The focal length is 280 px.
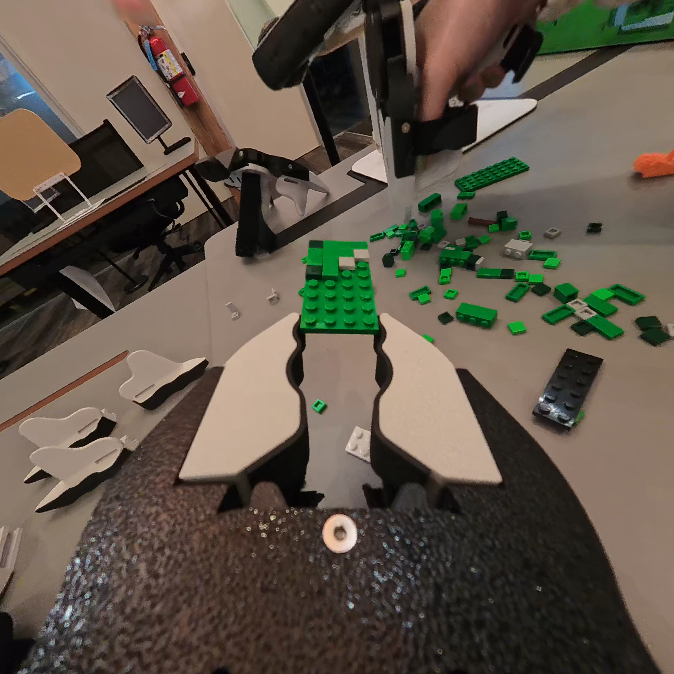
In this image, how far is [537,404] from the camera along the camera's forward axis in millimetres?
145

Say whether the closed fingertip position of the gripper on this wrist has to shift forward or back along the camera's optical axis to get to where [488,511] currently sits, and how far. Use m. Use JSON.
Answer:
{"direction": "back", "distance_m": 0.088}

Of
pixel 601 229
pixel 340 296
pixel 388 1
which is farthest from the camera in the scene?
pixel 601 229

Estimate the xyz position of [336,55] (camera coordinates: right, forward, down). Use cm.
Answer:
(-0.9, 302.4, -300.9)

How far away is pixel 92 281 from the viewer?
188.5cm

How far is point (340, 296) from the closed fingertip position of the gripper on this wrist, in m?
0.019

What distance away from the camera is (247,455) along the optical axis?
66 millimetres

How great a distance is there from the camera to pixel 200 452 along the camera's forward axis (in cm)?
6.7

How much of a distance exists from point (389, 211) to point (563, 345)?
0.795ft

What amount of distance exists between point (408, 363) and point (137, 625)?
8.3 centimetres

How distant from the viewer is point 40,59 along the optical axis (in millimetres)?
2304

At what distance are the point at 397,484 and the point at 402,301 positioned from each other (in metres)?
0.182

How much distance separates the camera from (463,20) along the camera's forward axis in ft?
0.555

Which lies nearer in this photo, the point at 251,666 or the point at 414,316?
the point at 251,666

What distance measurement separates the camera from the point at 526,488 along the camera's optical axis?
0.198 feet

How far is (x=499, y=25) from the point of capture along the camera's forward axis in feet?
0.561

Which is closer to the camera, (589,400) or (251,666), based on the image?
(251,666)

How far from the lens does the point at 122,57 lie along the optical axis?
7.933ft

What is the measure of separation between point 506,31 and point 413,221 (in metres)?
0.143

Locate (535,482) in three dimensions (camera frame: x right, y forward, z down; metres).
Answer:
(0.043, 0.061, 0.032)

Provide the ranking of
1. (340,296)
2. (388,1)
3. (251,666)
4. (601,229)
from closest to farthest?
(251,666), (340,296), (388,1), (601,229)

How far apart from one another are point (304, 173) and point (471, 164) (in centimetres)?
21.2

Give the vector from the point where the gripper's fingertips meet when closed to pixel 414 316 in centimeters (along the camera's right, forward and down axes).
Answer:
(6.0, 7.8, -0.7)

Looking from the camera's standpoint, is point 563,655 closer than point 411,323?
Yes

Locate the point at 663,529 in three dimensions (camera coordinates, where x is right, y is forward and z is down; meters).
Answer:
(0.125, 0.108, 0.074)

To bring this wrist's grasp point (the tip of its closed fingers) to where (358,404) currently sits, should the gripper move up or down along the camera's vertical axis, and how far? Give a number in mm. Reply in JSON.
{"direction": "down", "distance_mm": 54}

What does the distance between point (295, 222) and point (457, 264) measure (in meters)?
0.268
